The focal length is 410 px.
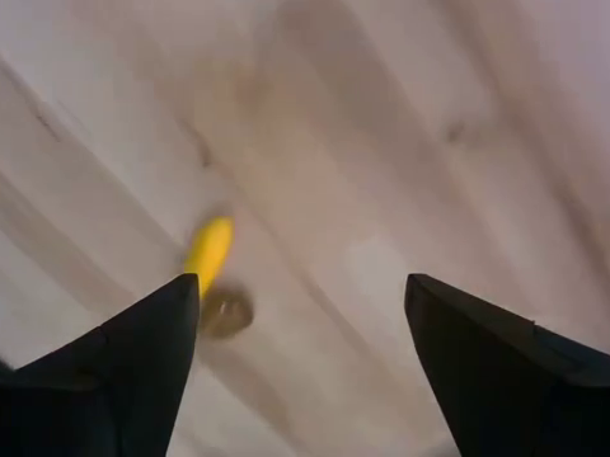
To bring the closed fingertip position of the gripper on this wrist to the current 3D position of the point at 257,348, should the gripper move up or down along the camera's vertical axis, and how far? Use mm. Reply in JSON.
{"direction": "down", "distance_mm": 54}

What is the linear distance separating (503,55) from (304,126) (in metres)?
0.094

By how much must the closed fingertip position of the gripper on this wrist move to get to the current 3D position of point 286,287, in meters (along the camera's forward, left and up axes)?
(0.120, 0.013, -0.015)

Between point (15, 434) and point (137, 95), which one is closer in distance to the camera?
point (15, 434)

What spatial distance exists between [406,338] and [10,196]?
0.755 feet

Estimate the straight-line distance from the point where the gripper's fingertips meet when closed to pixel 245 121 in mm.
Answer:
112

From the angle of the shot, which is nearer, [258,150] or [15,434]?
[15,434]

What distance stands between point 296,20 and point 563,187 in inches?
6.09

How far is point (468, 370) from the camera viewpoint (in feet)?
0.280

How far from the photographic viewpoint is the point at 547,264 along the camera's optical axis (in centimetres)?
23.3

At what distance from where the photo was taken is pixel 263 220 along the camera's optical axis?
21.3 centimetres

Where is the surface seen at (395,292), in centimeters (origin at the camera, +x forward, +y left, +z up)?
(23.5, -5.0, -3.6)

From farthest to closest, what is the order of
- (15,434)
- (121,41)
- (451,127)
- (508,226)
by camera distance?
(508,226), (451,127), (121,41), (15,434)

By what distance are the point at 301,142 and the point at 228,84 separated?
0.044 meters

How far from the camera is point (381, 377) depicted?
0.258 m

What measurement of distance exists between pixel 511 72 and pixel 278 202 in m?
0.122

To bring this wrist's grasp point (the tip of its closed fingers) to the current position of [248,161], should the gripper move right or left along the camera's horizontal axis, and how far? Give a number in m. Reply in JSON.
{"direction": "left", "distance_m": 0.030}

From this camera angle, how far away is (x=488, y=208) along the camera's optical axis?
8.60 inches

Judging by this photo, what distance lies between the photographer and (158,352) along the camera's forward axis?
71 millimetres

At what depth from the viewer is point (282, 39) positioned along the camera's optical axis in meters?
0.181

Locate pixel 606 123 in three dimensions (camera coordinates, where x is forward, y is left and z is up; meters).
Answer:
(0.205, -0.142, 0.050)

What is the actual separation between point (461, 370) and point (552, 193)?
6.52 inches

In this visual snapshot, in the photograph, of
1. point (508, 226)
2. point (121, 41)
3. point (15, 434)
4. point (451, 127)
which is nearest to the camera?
point (15, 434)

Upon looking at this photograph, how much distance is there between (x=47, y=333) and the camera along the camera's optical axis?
233mm

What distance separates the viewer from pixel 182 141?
0.640 ft

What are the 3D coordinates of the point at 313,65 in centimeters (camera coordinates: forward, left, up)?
(18.6, -0.3, 7.3)

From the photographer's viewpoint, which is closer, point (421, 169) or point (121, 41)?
point (121, 41)
